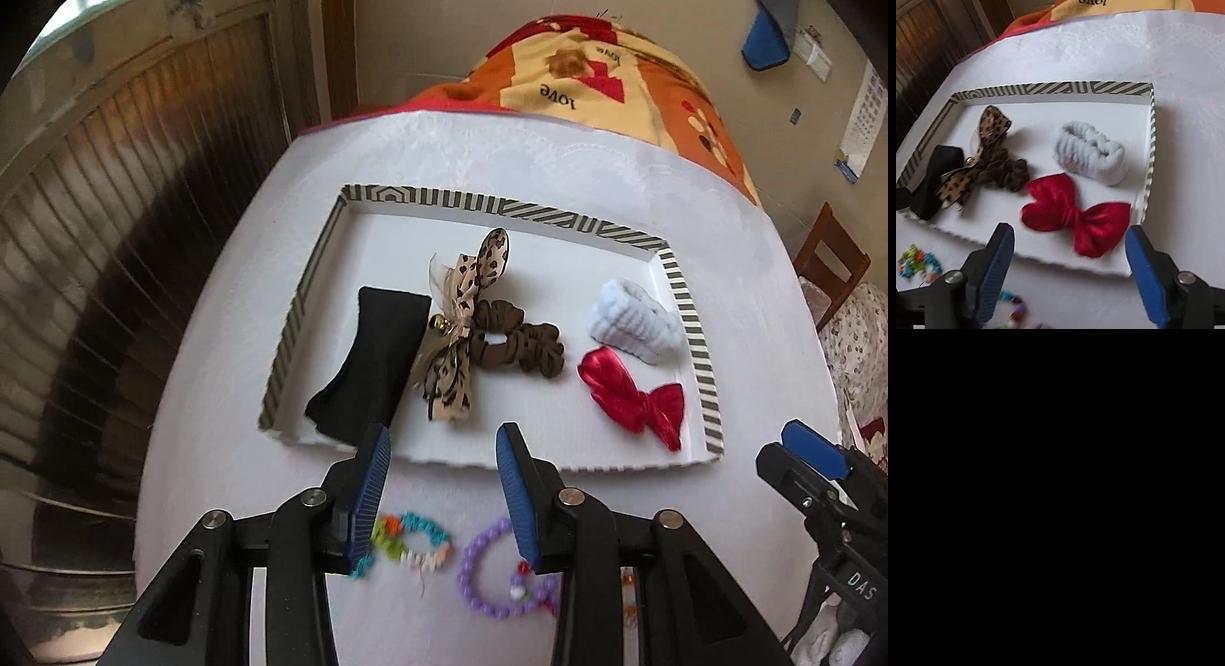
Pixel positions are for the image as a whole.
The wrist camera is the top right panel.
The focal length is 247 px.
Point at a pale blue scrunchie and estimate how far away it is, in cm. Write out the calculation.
Location: (1091, 152)
Endpoints: (1051, 138), (1128, 165)
Size in pixels = sqrt((1128 - 1051)**2 + (165 - 138)**2) = 82 px
Actual size ~ 8.1 cm
Distance = focal length * actual size / size in pixels = 247 * 8.1 / 82 = 24.4 cm
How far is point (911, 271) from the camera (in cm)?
23.9
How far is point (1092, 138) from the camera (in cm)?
24.2
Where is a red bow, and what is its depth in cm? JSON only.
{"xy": [1078, 213], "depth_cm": 22.3}
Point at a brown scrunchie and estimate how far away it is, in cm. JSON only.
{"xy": [986, 168], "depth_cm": 27.5}
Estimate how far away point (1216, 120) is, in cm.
26.6
